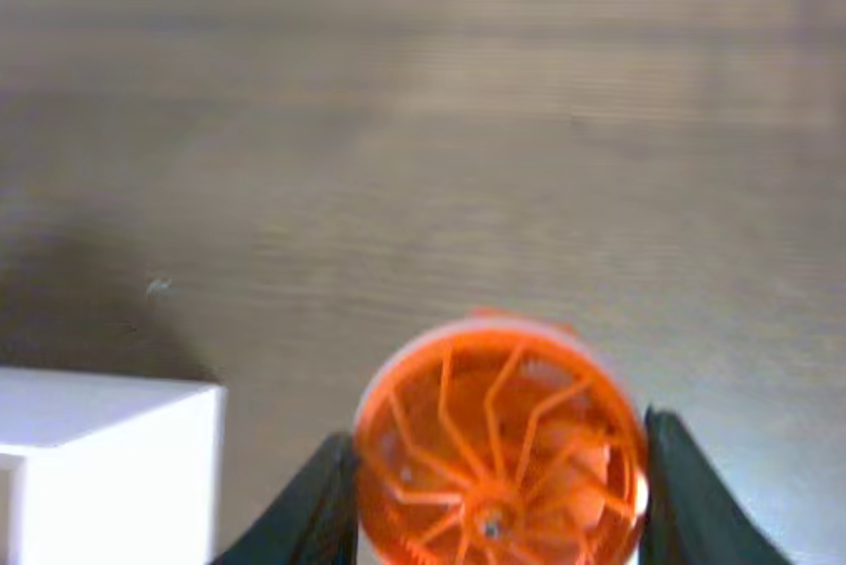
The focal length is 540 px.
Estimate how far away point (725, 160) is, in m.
0.24
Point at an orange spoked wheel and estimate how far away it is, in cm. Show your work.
Pixel: (500, 437)
Opposite edges: (355, 440), (643, 440)
Span in pixels = 643 - 355 = 288 px
True span: about 4.6 cm
Distance = focal length * true span / span in pixels = 540 * 4.6 / 288 = 8.6 cm
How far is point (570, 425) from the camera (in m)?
0.08
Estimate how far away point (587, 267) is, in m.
0.25
